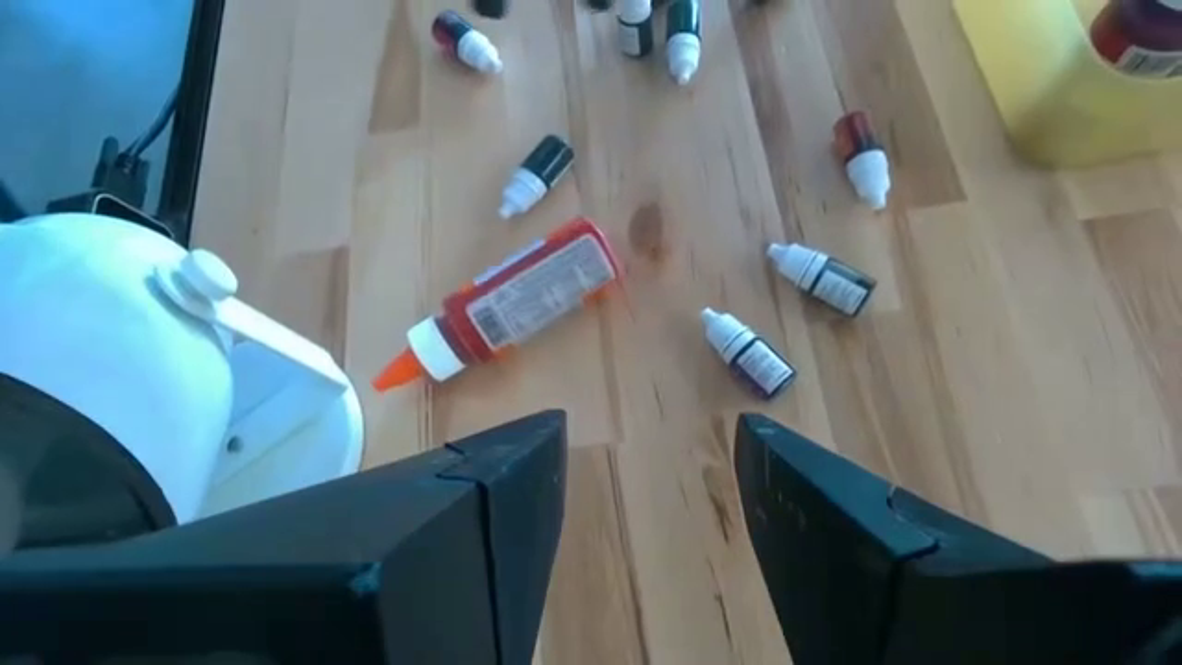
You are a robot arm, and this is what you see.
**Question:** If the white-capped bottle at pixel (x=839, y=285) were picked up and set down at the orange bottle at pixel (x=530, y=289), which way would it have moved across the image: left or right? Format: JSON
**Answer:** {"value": "left"}

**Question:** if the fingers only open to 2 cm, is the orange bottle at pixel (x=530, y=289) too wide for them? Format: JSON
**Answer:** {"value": true}

